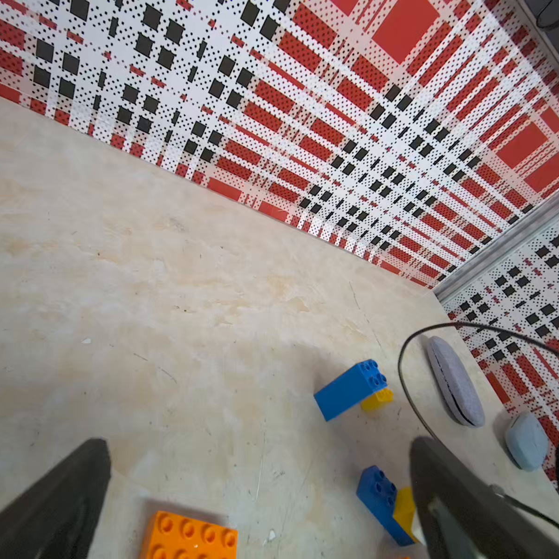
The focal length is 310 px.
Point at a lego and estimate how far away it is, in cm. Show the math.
Location: (179, 536)
Edge pixels: (145, 534), (238, 534)
Apparent span = 238 − 145 = 93 px
Physical span ≈ 6.5 cm
Depth = focal length × physical span / apparent span = 310 × 6.5 / 93 = 21.7 cm
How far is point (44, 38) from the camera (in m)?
0.40
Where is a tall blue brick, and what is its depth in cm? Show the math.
Location: (362, 381)
Edge pixels: (319, 406), (378, 371)
Apparent span = √((378 − 319)² + (406 − 371)²) = 69 px
Physical span ≈ 8.1 cm
Depth = focal length × physical span / apparent span = 310 × 8.1 / 69 = 36.4 cm
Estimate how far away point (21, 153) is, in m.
0.37
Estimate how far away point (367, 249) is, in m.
0.77
